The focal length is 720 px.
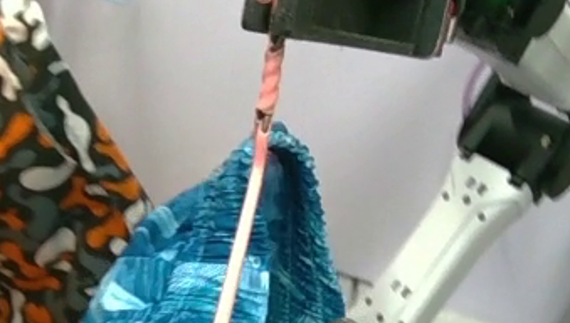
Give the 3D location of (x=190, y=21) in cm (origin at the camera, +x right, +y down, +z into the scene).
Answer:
(-11.3, -16.4, 85.4)

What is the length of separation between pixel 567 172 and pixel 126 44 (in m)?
0.52

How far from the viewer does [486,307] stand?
918 mm

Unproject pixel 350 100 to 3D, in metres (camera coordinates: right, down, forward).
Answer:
(0.071, -0.069, 0.850)

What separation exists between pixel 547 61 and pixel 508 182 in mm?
127

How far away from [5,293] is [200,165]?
322 mm

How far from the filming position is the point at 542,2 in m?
0.38

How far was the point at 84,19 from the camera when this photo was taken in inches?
34.13

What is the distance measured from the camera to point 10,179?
53.2cm

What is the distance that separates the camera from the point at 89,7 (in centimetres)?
86.1

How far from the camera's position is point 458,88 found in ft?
2.73

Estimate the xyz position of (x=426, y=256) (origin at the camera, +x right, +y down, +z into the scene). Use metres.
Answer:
(0.112, 0.078, 0.598)

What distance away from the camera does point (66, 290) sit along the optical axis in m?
0.63

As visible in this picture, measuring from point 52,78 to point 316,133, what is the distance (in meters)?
0.42

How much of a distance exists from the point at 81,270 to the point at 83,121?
0.517ft

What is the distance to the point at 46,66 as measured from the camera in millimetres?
495

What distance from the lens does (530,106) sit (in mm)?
597

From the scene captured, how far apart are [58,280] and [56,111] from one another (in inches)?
7.80
